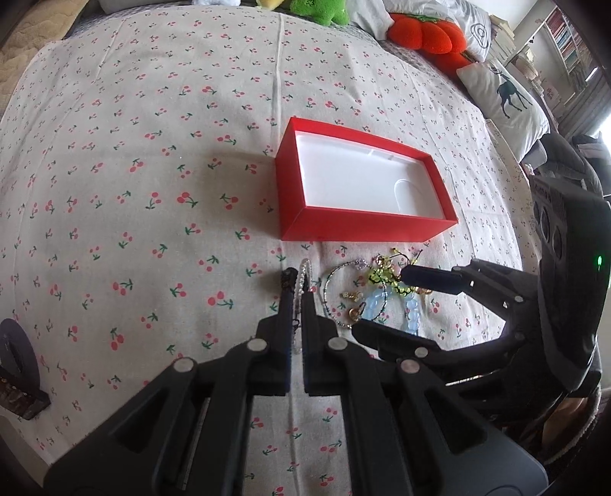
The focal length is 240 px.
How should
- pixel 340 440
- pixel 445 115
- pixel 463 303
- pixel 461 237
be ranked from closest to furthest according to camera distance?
pixel 340 440 → pixel 463 303 → pixel 461 237 → pixel 445 115

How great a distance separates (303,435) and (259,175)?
23.0 cm

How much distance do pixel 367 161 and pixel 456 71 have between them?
2.621 feet

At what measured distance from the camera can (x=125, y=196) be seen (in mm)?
160

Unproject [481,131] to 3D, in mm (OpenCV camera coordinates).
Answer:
(502, -295, 435)

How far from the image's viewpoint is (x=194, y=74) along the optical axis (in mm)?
225

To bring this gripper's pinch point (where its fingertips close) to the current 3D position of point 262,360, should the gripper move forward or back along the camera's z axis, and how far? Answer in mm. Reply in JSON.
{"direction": "back", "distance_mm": 57}

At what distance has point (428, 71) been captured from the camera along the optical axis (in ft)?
1.60

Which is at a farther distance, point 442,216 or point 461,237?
point 461,237

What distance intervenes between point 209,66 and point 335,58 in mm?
209

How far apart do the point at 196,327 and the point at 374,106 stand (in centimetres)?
38.1

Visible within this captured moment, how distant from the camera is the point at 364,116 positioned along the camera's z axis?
282 millimetres

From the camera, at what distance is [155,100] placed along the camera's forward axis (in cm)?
20.0

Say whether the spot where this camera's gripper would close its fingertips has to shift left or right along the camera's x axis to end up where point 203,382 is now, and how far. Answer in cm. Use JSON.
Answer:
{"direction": "left", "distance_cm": 3.0}

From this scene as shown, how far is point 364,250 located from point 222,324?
0.477ft

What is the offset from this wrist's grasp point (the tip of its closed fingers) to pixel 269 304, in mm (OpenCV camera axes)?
(-20, 14, 46)

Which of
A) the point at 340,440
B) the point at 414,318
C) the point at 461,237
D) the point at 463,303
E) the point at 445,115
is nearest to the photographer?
the point at 340,440

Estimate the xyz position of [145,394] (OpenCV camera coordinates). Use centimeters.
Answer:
(-4.6, 4.7, 4.9)

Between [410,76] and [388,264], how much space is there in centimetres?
46.3

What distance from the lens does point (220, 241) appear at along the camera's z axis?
0.18m

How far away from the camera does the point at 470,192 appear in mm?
338

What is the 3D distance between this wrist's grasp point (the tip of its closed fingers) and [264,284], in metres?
0.06

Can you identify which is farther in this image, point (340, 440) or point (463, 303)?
point (463, 303)

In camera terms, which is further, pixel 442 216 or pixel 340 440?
pixel 442 216

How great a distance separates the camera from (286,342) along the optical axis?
81 mm

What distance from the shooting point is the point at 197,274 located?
163mm

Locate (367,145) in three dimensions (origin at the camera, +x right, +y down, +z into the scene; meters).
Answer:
(0.073, -0.097, 0.219)
